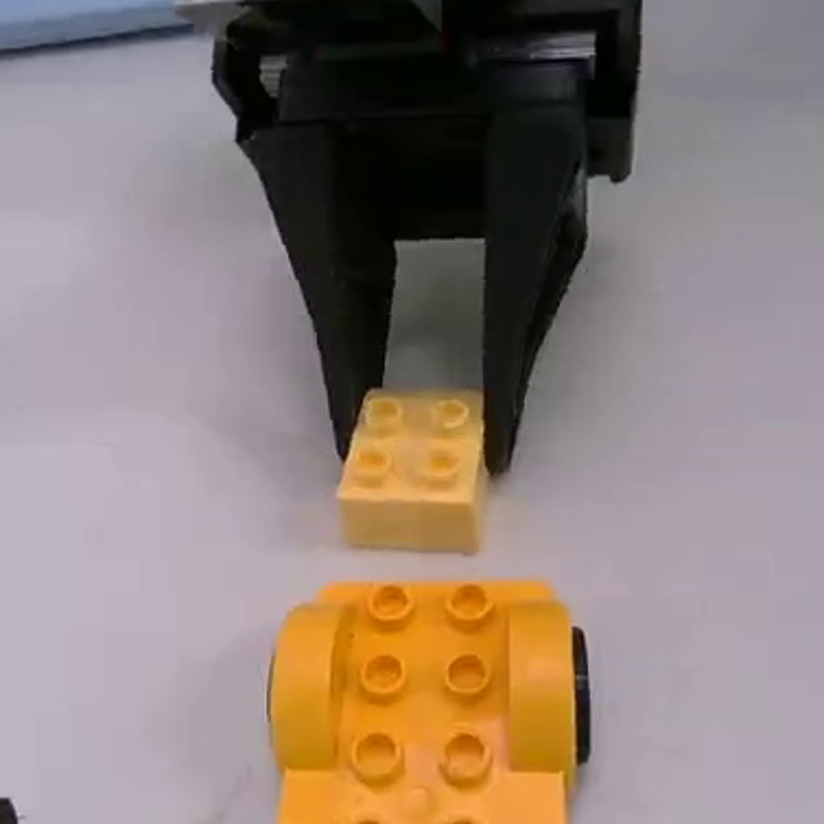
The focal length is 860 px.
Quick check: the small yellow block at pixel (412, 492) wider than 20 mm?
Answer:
yes
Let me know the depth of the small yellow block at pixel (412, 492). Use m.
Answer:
0.198 m
